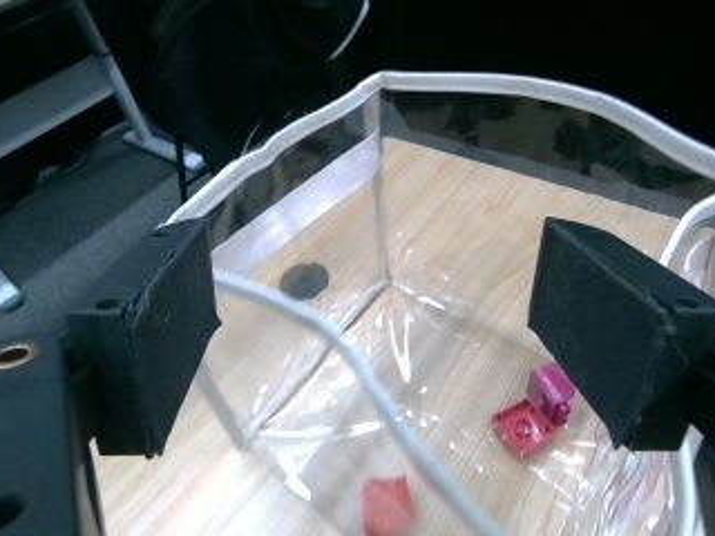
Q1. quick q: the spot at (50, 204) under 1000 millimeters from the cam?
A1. no

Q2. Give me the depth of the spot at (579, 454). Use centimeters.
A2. The spot at (579, 454) sits about 33.6 centimeters away.

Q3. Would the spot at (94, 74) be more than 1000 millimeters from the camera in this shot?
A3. yes

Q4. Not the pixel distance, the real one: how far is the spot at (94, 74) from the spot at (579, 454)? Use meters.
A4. Best guess: 2.056 meters.

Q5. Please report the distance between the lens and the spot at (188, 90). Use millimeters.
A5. About 976 millimeters.

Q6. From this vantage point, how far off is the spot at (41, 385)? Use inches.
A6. Maybe 2.4 inches.

